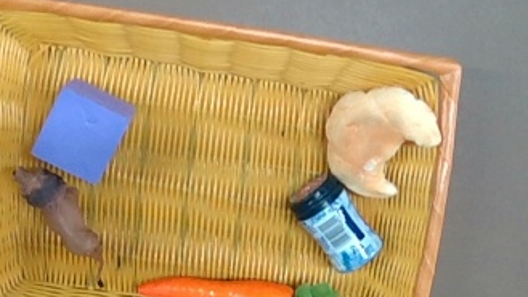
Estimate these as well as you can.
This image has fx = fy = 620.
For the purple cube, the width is 6 cm.
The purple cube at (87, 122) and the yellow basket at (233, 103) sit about 13 cm from each other.
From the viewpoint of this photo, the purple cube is 49 cm away.
